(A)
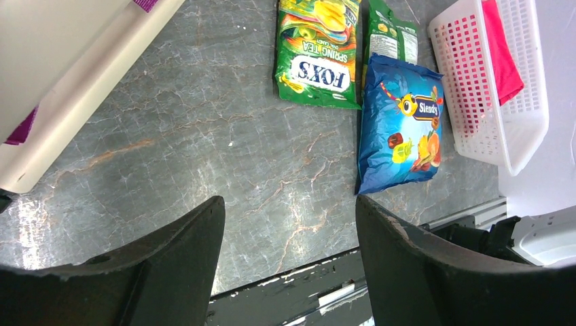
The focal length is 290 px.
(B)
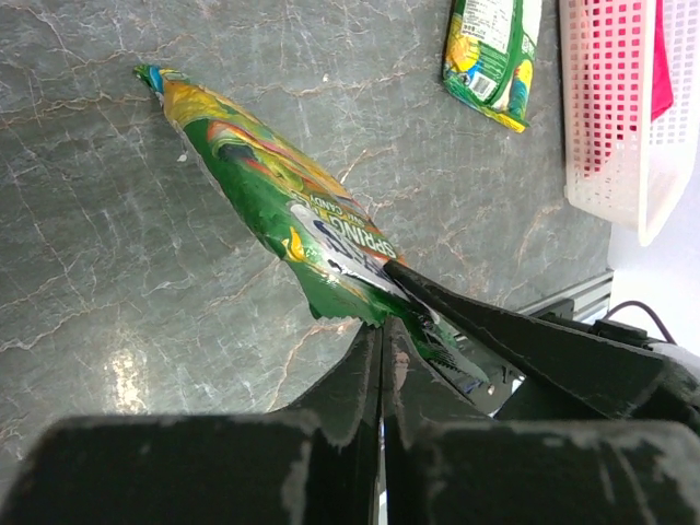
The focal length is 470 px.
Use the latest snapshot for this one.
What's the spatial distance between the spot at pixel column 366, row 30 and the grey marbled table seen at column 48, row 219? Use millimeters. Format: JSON {"value_mm": 219}
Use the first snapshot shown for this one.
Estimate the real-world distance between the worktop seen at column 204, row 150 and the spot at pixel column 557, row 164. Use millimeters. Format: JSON {"value_mm": 809}
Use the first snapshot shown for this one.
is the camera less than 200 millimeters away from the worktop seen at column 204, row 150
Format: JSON {"value": false}
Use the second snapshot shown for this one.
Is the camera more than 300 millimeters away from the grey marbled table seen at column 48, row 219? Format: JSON {"value": false}
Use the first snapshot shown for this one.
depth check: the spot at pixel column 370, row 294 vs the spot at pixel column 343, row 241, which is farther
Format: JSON {"value": "spot at pixel column 343, row 241"}
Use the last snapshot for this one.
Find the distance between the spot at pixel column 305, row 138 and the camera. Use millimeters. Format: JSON {"value_mm": 293}
